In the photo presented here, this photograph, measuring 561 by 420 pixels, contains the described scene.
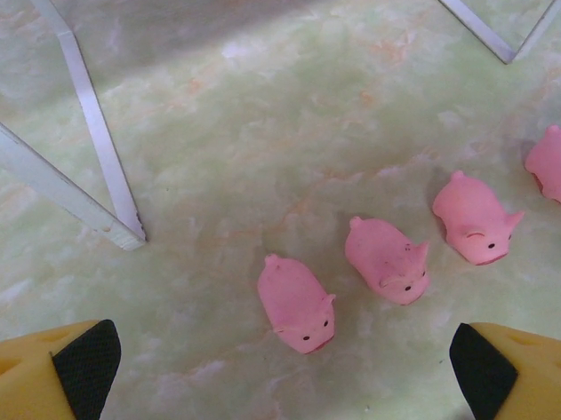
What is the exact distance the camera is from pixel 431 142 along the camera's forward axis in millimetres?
222

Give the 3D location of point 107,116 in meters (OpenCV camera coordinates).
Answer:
(-0.122, -0.066, 0.244)

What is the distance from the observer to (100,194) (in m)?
0.22

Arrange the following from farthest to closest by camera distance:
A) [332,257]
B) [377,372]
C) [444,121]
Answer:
[444,121]
[332,257]
[377,372]

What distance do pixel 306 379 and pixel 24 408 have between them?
5.22 inches

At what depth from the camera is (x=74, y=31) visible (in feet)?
0.92

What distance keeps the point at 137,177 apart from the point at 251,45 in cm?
13.2

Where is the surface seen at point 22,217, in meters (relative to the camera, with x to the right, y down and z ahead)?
(-0.160, 0.005, 0.215)

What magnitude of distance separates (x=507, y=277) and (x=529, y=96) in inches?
5.17

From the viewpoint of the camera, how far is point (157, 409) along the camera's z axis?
170mm

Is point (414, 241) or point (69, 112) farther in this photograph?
point (69, 112)

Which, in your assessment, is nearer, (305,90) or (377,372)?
(377,372)

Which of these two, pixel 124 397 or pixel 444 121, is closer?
pixel 124 397

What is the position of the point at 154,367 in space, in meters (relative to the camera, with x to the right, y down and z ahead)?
(-0.064, 0.080, 0.177)

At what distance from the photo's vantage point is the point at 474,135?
223mm

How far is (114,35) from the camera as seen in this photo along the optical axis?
277mm

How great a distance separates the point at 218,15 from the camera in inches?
11.02

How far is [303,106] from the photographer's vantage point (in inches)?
9.40

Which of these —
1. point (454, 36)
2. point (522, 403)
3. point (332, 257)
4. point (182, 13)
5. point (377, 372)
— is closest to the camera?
point (522, 403)

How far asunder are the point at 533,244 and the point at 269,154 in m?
0.16

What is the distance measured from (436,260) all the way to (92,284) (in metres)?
0.19

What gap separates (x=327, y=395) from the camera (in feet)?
0.55

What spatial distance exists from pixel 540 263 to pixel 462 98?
0.12 meters
